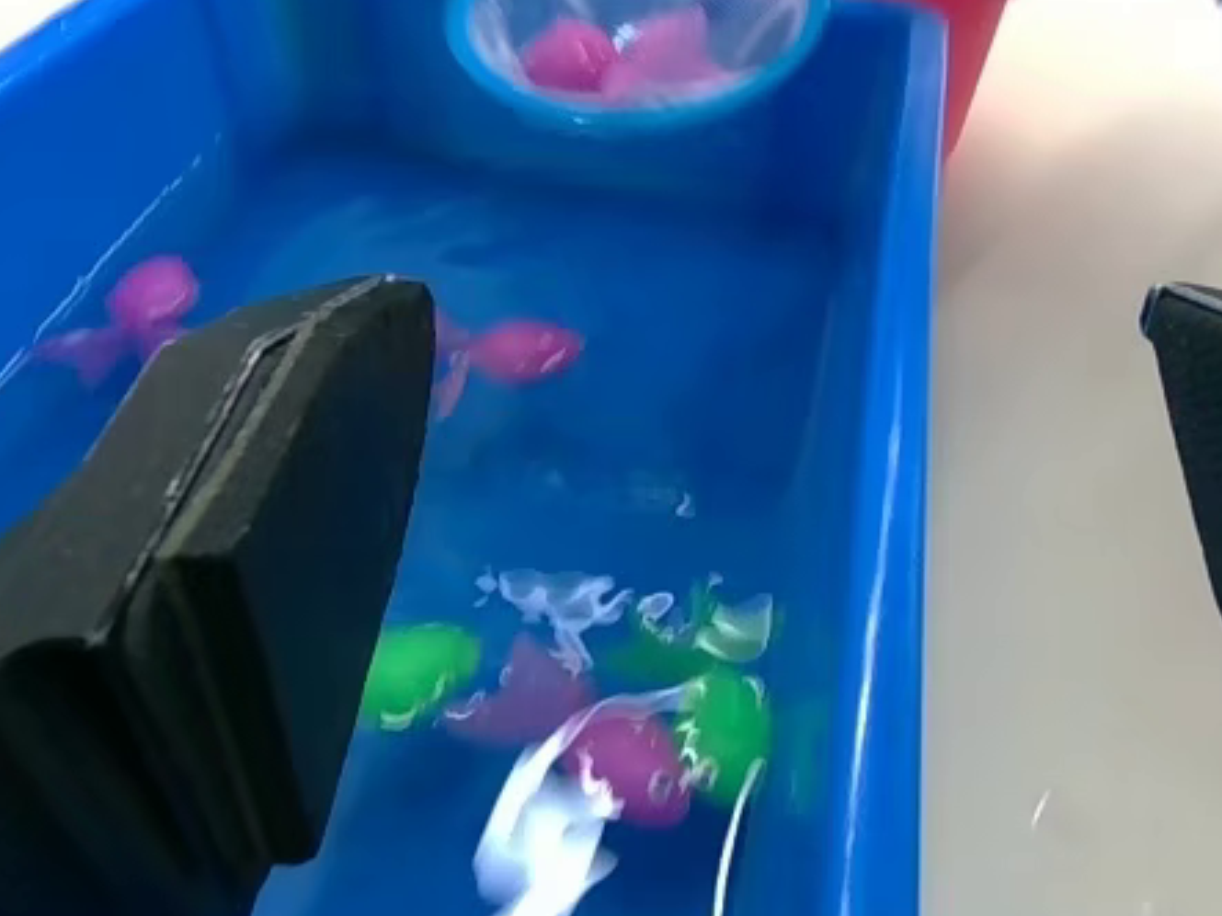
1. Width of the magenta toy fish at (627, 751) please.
0.5in
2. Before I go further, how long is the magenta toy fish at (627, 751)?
0.8in
